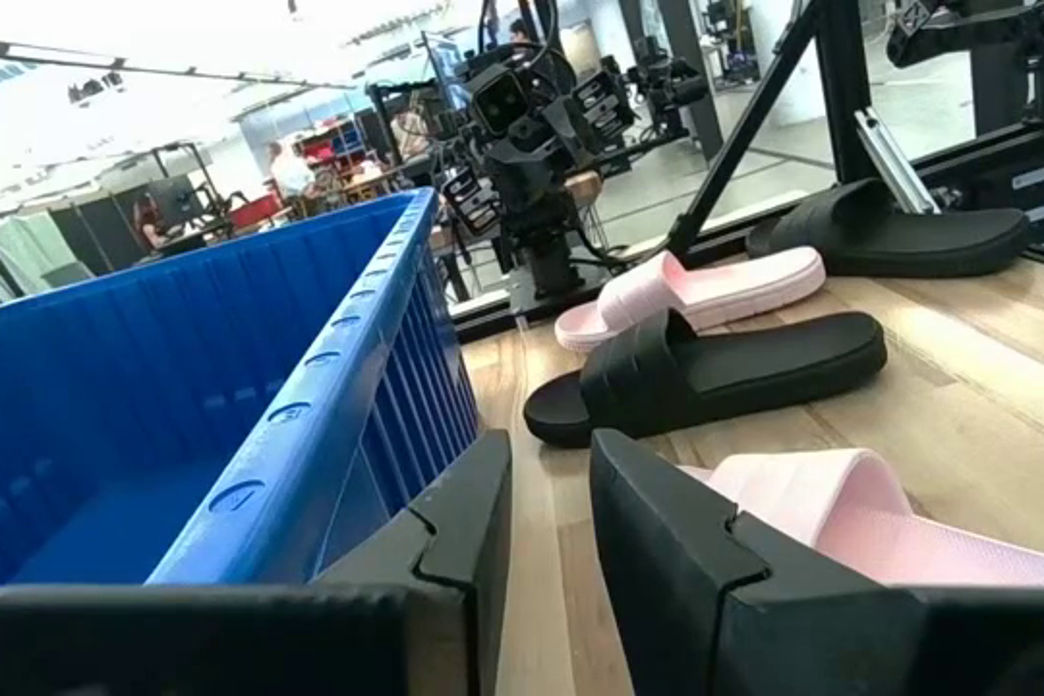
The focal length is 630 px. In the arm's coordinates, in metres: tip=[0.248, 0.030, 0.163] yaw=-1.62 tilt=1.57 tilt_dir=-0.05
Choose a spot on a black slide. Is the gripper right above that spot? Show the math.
Black slide: at (666, 379)
Spot straight below the gripper: below the picture
Error right in the picture ≈ 0.057 m
Error up in the picture ≈ 0.300 m
Picture right, in the arm's axes = (cos(yaw), sin(yaw)) = (cos(-1.62), sin(-1.62)) = (-0.049, -0.999)
Picture up, in the arm's axes = (-sin(yaw), cos(yaw)) = (0.999, -0.049)
Move = error right × picture right + error up × picture up = 0.057 × (-0.049, -0.999) + 0.300 × (0.999, -0.049) = (0.297, -0.072) m
Goal = tip + move = (0.248, 0.030) + (0.297, -0.072) = (0.545, -0.042) m
Distance to move = √(0.297² + (-0.072)²) = 0.306 m
Lined up (within 0.02 m)? 0.306 ≥ 0.02, so no
